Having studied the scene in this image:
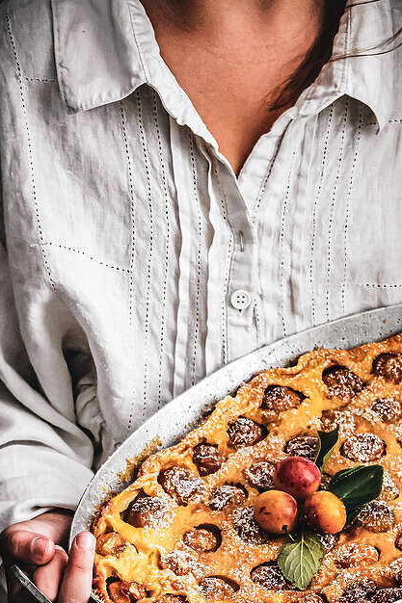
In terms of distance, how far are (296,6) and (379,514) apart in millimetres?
444

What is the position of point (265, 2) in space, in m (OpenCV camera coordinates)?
(0.06, -0.25, 0.92)

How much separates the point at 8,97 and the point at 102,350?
225 mm

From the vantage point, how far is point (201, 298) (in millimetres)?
925

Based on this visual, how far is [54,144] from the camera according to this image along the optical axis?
917 mm

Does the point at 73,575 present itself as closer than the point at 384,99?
Yes

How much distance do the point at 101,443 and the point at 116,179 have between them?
0.81 feet

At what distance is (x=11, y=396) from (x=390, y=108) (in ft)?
1.41

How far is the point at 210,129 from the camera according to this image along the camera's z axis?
935mm

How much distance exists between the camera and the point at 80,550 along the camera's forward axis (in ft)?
2.40

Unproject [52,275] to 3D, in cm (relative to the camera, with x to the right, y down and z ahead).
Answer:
(-13, -2, 91)

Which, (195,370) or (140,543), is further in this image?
(195,370)

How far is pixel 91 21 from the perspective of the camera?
0.92 metres

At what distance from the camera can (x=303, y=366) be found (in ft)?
2.93

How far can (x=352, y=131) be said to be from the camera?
36.7 inches

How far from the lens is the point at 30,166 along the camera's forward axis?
0.91m

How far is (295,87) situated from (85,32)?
0.19 metres

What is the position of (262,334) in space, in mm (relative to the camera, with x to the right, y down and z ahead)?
(55, 30, 933)

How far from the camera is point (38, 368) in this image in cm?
95

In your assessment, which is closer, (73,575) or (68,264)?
(73,575)

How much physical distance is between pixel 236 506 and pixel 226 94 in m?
0.36
